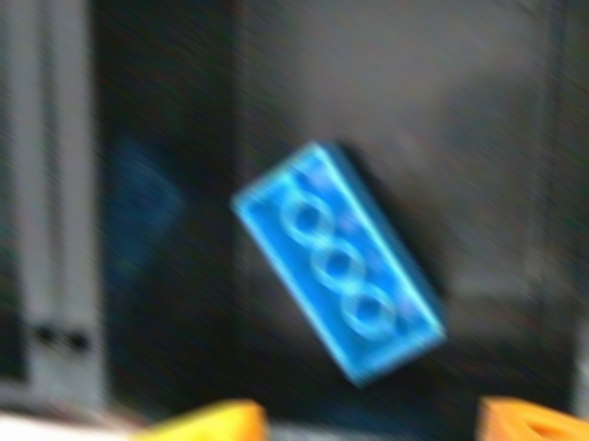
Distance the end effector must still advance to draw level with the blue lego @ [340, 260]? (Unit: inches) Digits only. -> 3.3
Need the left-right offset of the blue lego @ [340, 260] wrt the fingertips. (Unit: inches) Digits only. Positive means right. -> -0.3
